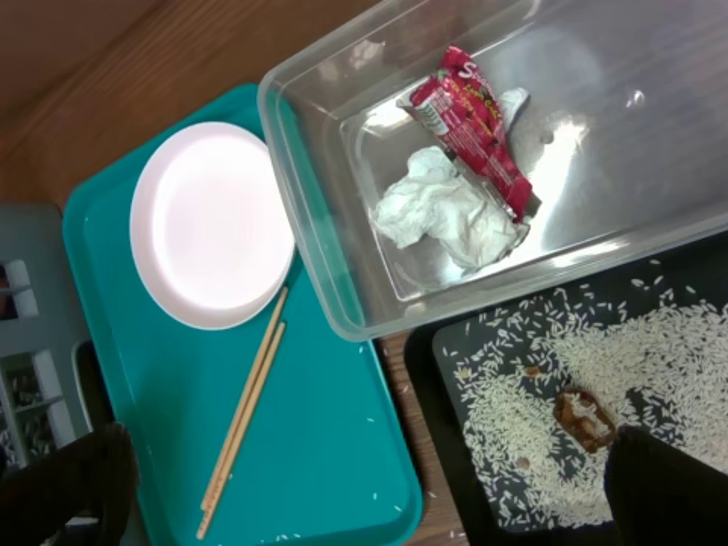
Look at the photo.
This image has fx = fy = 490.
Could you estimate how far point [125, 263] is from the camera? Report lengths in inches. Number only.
20.2
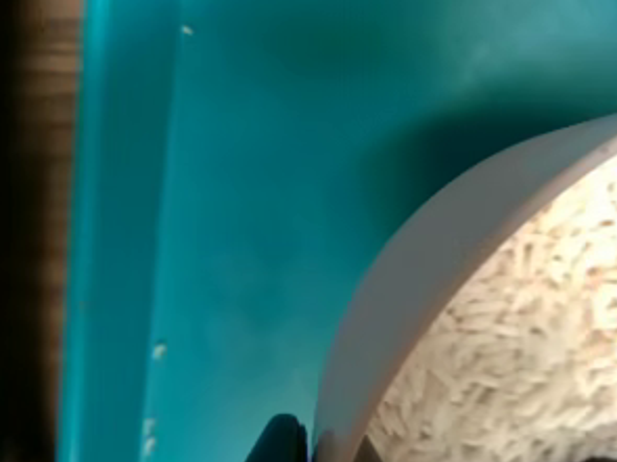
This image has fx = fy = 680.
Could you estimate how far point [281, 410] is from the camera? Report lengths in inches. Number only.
6.8
